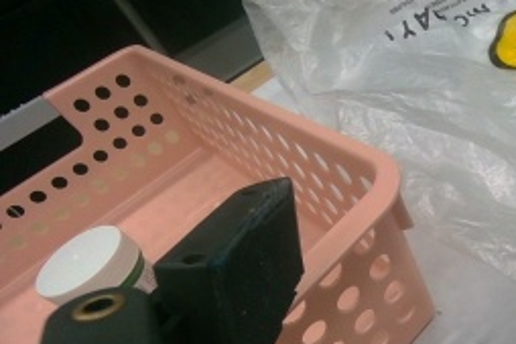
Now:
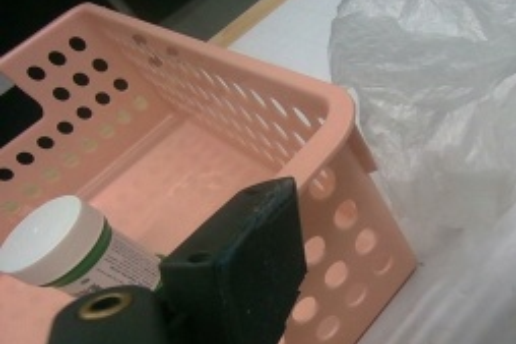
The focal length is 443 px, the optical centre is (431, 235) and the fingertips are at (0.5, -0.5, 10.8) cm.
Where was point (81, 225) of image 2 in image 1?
[120, 254]
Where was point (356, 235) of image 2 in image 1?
[386, 285]
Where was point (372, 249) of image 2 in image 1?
[399, 298]
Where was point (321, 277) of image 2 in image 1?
[352, 323]
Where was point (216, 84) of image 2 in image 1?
[244, 124]
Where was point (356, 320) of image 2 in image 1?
out of view
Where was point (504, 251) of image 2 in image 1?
out of view
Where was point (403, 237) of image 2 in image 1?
[425, 287]
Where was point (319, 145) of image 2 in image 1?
[368, 209]
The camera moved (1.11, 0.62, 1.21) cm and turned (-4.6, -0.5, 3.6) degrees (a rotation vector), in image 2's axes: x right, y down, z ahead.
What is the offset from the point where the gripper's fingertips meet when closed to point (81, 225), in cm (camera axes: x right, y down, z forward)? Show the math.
Match in image 1: (120, 254)
Lens distortion: small
With the camera's turn undone = (120, 254) rotated by (4.6, 0.5, -3.6) degrees = (127, 238)
Disparity in x = 127 − 81 = 46 px
Pixels from centre = 127 − 431 = -304 px
Depth = (focal length × move right − pixels from centre × move ahead) ÷ disparity = (443 × 1.11 − (-304) × 1.21) ÷ 46 = (491.73 − (-367.84)) ÷ 46 = 859.57 ÷ 46 = 18.7 cm
Right of the camera ≈ -15.0 cm
Down from the camera ≈ -0.4 cm
Offset = (right, down, depth) − fingertips = (-15.0, -0.4, 18.7) − (0.5, -0.5, 10.8) = (-15.5, 0.1, 7.9) cm
Between the fingers? no
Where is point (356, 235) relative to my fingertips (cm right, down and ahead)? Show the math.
Match in image 1: (386, 285)
Lens distortion: small
With the camera's turn undone = (386, 285) rotated by (4.6, 0.5, -3.6) degrees = (392, 252)
Disparity in x = 392 − 356 = 36 px
Pixels from centre = 392 − 431 = -39 px
Depth = (focal length × move right − pixels from centre × move ahead) ÷ disparity = (443 × 1.11 − (-39) × 1.21) ÷ 36 = (491.73 − (-47.19)) ÷ 36 = 538.92 ÷ 36 = 15.0 cm
Right of the camera = (x − centre x) × depth ÷ focal length = (356 − 431) × 15.0 ÷ 443 = -2.5 cm
Down from the camera = (y − centre y) × depth ÷ focal length = (235 − 235) × 15.0 ÷ 443 = 0.0 cm
Offset = (right, down, depth) − fingertips = (-2.5, 0.0, 15.0) − (0.5, -0.5, 10.8) = (-3.0, 0.5, 4.2) cm
Between the fingers? no
